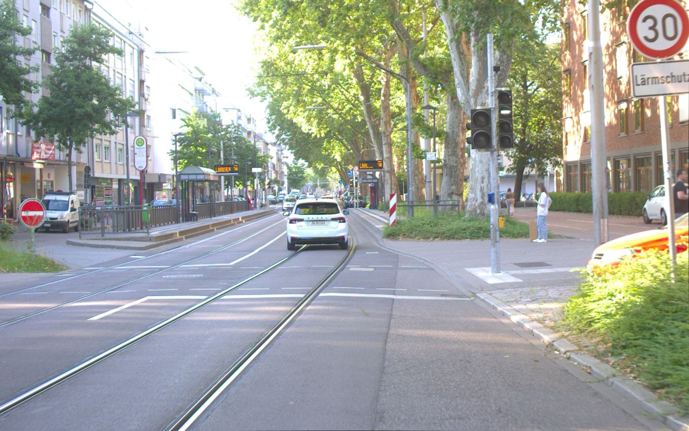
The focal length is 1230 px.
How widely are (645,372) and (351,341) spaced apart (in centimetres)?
350

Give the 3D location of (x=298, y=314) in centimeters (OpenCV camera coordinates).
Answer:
(-56, 131, 1580)

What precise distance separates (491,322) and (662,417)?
6427mm

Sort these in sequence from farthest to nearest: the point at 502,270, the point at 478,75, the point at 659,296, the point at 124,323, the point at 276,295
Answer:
the point at 478,75
the point at 502,270
the point at 276,295
the point at 124,323
the point at 659,296

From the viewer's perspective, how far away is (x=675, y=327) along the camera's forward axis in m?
10.4

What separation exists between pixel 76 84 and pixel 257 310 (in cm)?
4762

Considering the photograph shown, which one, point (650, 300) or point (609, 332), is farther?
point (609, 332)

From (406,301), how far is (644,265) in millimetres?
5771

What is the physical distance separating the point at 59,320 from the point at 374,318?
4009mm

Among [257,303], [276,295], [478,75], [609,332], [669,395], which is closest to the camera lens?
[669,395]

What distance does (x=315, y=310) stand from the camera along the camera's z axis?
1618 cm

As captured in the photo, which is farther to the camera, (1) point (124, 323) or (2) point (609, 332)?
(1) point (124, 323)

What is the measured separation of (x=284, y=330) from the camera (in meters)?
14.0

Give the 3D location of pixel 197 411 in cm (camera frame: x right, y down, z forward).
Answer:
(-104, 142, 882)

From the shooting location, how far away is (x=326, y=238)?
33.4 meters

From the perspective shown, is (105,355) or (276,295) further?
(276,295)

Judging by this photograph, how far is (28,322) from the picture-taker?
15319mm

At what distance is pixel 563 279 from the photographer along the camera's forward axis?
69.6 feet

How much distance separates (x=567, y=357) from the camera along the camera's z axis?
1188cm

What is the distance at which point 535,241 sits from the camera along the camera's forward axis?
34632mm

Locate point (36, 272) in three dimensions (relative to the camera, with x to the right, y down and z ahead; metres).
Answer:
(-6.51, 1.28, 26.16)

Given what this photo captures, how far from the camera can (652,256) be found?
12540 millimetres

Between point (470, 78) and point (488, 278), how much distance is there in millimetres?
17624
